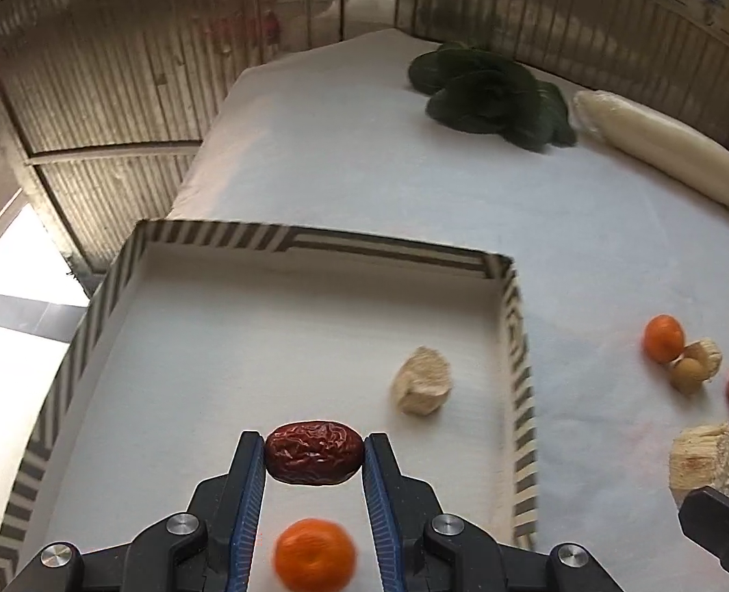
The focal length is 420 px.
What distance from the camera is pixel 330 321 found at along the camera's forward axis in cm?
23.5

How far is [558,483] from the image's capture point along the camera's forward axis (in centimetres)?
18.7

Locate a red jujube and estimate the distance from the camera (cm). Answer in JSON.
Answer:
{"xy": [313, 453], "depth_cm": 10.9}

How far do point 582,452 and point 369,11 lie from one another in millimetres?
587

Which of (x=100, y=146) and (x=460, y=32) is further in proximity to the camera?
(x=100, y=146)

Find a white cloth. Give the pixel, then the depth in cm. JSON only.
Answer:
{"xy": [352, 132], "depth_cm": 36.7}

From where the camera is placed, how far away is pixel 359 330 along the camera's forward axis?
9.17 inches

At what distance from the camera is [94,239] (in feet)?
3.180

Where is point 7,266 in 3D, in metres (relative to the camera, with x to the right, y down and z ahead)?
(-1.438, -0.174, 1.267)

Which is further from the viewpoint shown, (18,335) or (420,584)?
(18,335)

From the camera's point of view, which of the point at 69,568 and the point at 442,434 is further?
the point at 442,434

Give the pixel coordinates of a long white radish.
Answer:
(667, 147)

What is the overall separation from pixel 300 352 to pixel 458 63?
0.322 m

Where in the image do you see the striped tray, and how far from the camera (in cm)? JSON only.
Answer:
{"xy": [520, 379], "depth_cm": 19.1}

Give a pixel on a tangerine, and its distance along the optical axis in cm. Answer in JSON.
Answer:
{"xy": [315, 557], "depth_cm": 13.5}

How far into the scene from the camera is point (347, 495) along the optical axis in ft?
0.581

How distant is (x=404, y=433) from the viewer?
198mm

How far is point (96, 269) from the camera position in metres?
1.079

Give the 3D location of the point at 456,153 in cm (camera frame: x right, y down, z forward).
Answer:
(8.4, -12.8, 35.7)

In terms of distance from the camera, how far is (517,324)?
8.22 inches

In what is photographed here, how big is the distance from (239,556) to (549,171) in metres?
0.390

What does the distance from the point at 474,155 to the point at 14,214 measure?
203.3 cm
